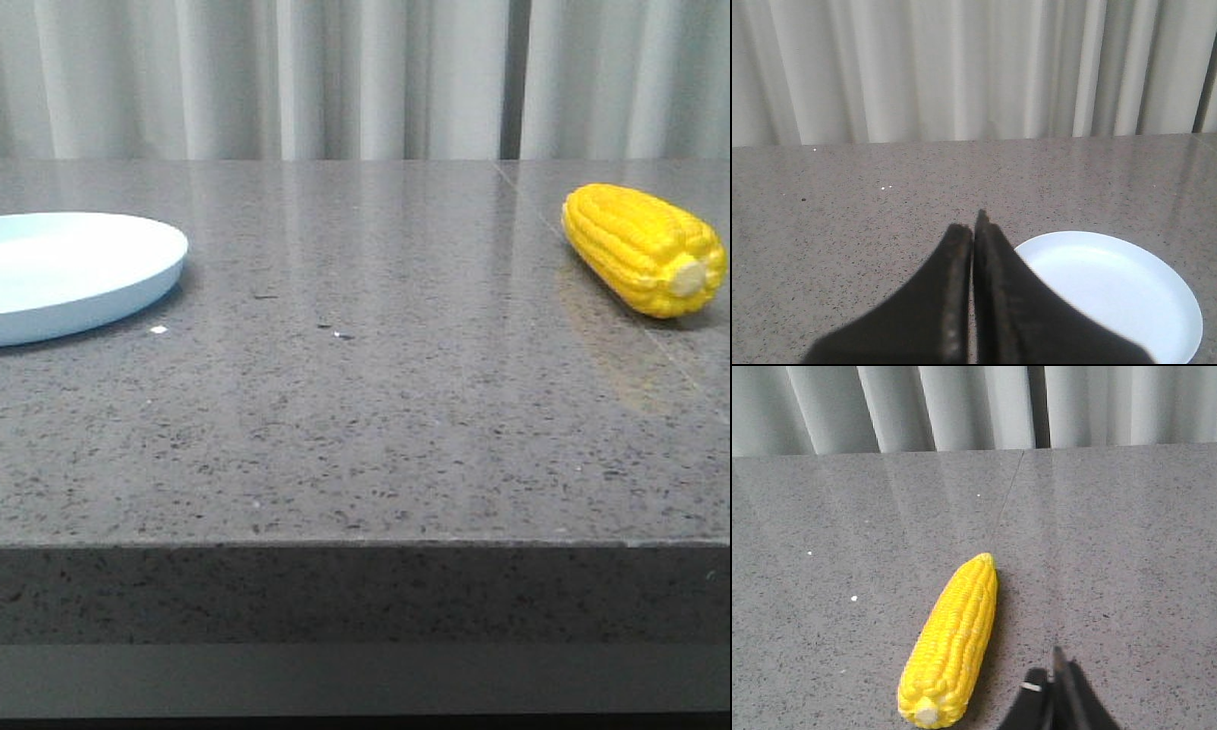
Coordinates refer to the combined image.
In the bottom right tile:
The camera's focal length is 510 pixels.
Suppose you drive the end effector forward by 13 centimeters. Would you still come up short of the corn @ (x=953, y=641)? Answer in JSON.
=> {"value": true}
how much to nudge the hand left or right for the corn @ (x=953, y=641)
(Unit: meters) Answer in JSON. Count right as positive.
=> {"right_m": -0.068}
